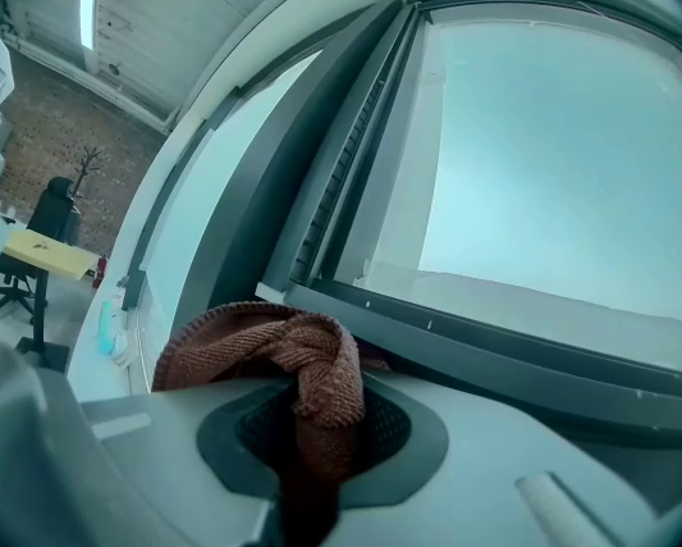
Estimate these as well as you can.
Input: So how far is the spot at pixel (302, 144) from the spot at pixel (419, 254)?
A) 8 inches
B) 6 inches
Output: B
Input: How much larger is the depth of the spot at pixel (486, 167) than that of the spot at pixel (298, 258)?
A) 1 inch
B) 2 inches
Output: A
Input: Out of the spot at pixel (302, 144) and the spot at pixel (360, 418), which one is the farther away?
A) the spot at pixel (302, 144)
B) the spot at pixel (360, 418)
Output: A
Input: What's the camera's distance to the spot at pixel (388, 238)?
A) 5 inches
B) 8 inches
Output: B
